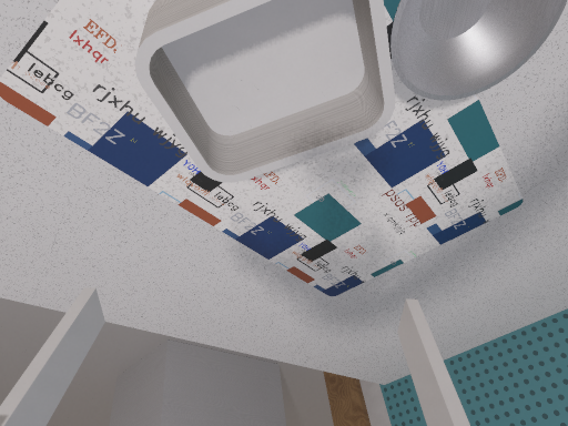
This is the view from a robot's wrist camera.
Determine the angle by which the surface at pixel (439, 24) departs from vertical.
90°
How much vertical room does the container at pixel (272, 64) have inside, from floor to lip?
4.8 cm
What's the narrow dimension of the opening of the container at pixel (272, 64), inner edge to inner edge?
10.0 cm
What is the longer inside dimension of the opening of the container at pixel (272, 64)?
12.5 cm
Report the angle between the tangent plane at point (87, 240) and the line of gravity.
90°
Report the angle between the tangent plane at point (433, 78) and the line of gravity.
37°
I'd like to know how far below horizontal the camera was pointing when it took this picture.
42°
